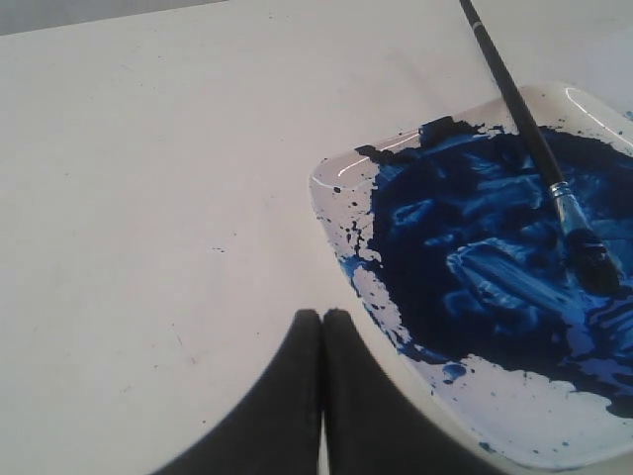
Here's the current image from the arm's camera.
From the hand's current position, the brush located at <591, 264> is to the right.
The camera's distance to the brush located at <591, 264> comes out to 25.2cm.
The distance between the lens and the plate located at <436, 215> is 29.0cm.
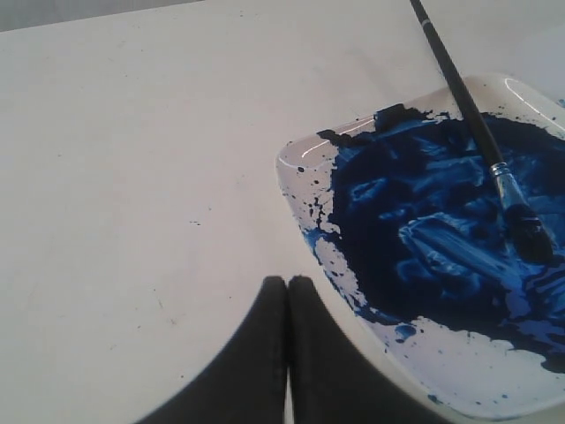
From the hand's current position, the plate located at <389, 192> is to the right.
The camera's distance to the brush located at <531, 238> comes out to 25.1cm.
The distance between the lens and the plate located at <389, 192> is 29.0cm.
